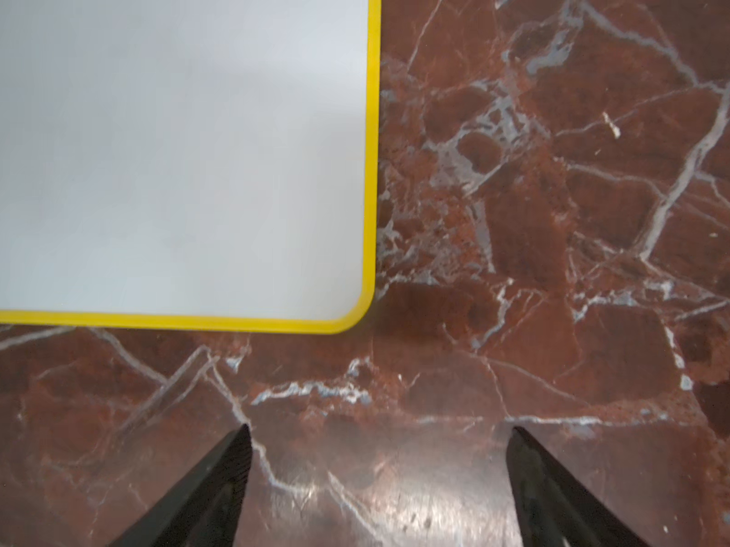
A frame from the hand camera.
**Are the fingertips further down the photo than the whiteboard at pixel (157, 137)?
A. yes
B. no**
A. yes

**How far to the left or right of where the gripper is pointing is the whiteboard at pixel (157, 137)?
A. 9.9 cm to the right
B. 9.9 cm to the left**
B. 9.9 cm to the left

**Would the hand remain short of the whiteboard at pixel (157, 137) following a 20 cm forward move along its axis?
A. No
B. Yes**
A. No

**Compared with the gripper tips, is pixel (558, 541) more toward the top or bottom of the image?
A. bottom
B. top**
A. bottom

